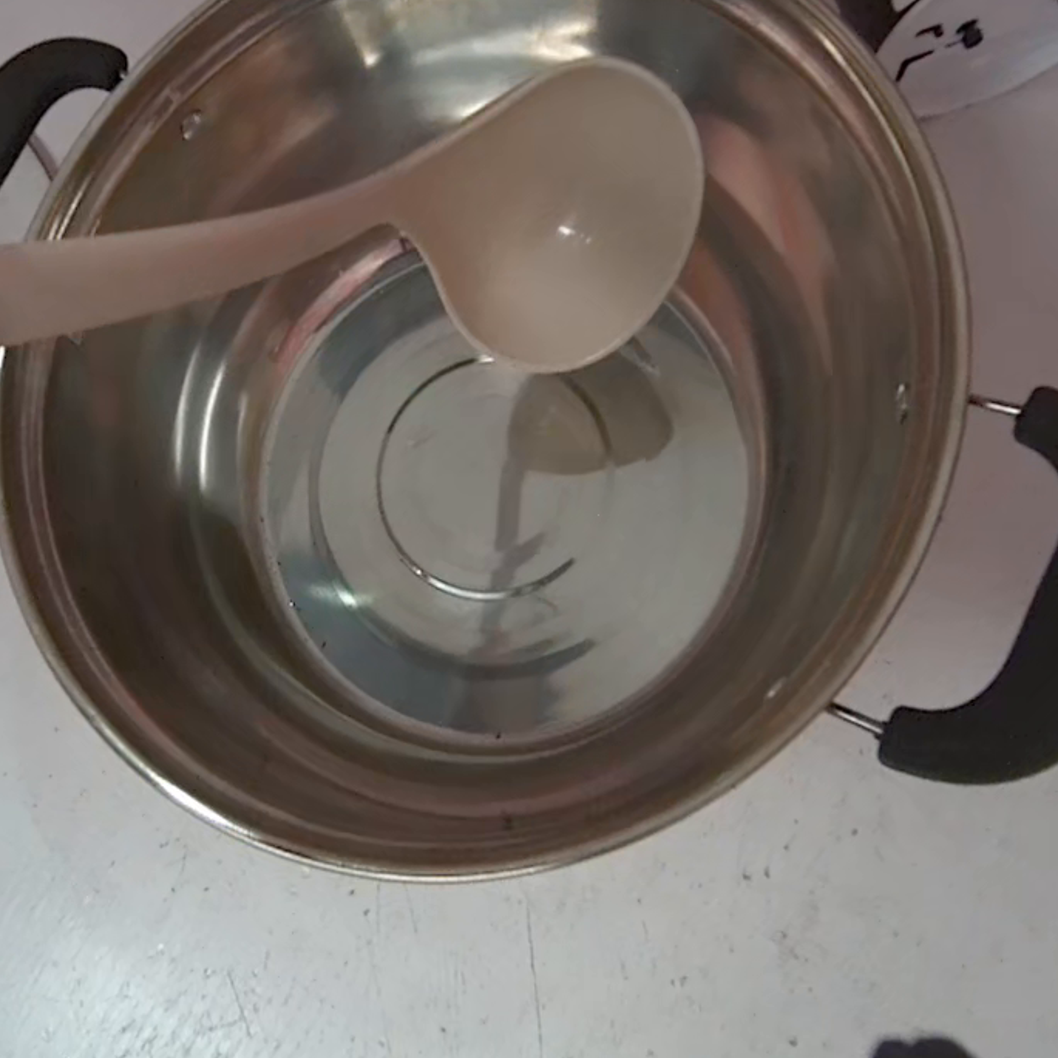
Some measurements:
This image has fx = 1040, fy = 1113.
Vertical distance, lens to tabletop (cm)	36.6
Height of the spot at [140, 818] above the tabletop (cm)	0.0
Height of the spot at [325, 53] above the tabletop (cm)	8.5
